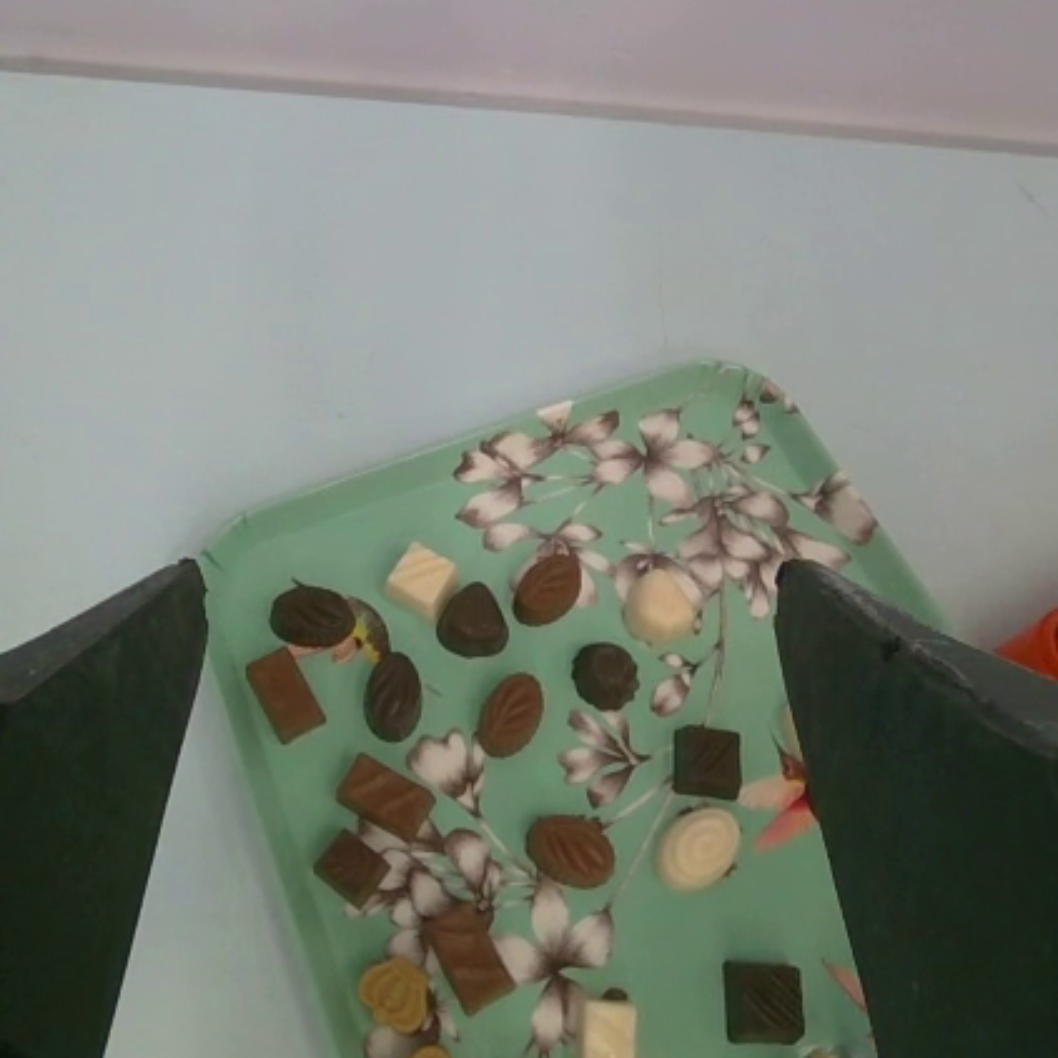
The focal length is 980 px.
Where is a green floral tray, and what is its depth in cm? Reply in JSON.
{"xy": [688, 470], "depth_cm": 48.5}
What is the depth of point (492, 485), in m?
0.471
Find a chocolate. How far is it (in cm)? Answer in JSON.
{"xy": [277, 678], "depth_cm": 40.2}
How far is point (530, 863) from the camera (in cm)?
38.2
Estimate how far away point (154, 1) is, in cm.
58.9
